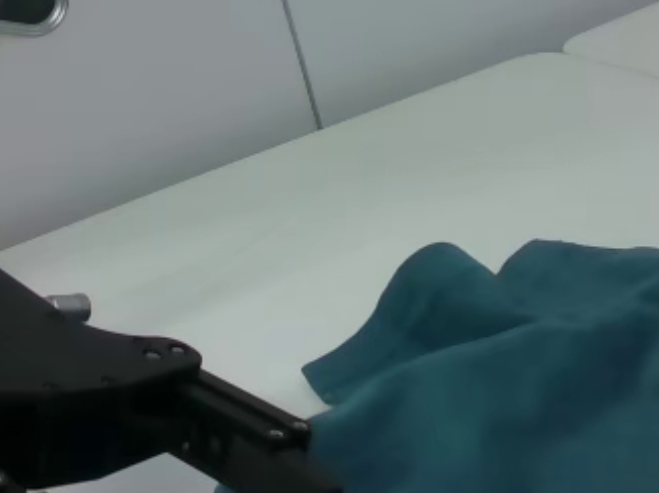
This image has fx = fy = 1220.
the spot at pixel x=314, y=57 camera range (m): 0.885
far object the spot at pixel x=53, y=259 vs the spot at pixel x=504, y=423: spot at pixel x=53, y=259
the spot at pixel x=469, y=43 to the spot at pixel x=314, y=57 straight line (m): 0.122
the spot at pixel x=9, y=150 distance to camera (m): 0.832
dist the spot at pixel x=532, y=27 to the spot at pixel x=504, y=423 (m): 0.553
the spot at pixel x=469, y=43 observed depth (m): 0.916
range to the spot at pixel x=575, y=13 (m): 0.932
